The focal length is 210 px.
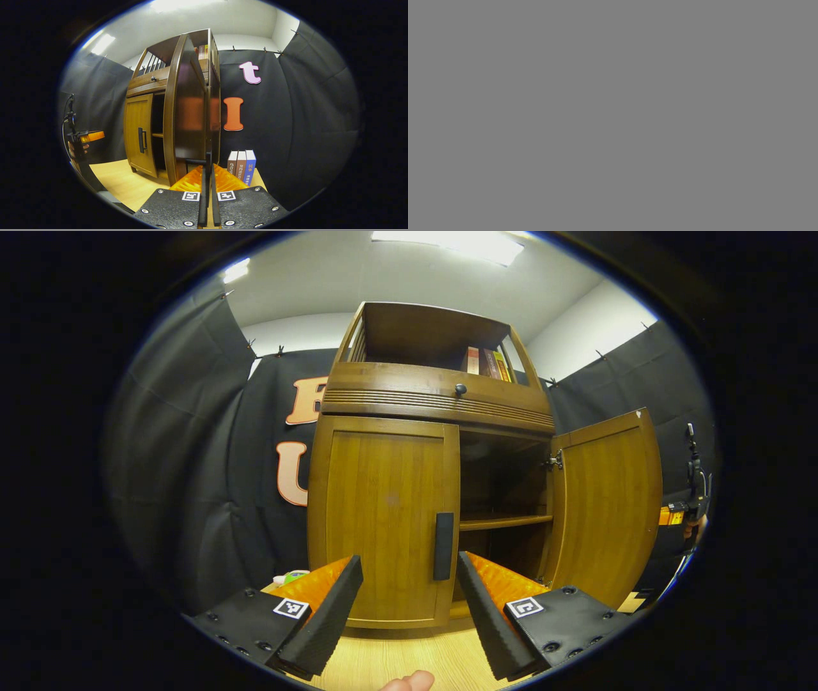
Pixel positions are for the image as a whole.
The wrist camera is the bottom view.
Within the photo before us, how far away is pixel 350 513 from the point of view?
0.326 metres

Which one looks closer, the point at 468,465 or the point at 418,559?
the point at 418,559

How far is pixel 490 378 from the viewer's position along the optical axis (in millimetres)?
430

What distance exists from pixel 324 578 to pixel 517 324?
8.387 ft

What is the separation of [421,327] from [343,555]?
86.6 centimetres

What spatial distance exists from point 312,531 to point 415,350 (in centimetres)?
86.5

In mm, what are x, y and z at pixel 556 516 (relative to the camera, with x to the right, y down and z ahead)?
(352, 138, 370)

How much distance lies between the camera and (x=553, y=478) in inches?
15.89

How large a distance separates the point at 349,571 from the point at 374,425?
0.292 m

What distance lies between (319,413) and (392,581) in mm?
376

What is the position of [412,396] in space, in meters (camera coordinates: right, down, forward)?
(0.012, -0.155, 0.389)

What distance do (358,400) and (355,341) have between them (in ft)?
1.241

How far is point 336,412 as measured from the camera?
1.168 ft

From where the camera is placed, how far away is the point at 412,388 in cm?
39.3

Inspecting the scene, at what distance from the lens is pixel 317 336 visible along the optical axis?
120.3 centimetres

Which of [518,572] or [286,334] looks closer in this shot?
[518,572]

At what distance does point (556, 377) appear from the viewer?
3.931 ft

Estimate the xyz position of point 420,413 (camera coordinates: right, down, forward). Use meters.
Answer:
(0.024, -0.108, 0.379)

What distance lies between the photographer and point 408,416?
0.382 m

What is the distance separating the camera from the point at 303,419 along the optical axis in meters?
0.842

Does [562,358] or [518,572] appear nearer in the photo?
[518,572]

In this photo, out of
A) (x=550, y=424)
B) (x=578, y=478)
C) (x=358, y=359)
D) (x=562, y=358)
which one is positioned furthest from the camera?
(x=562, y=358)

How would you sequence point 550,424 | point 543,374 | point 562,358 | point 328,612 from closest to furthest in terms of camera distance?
point 328,612
point 550,424
point 562,358
point 543,374
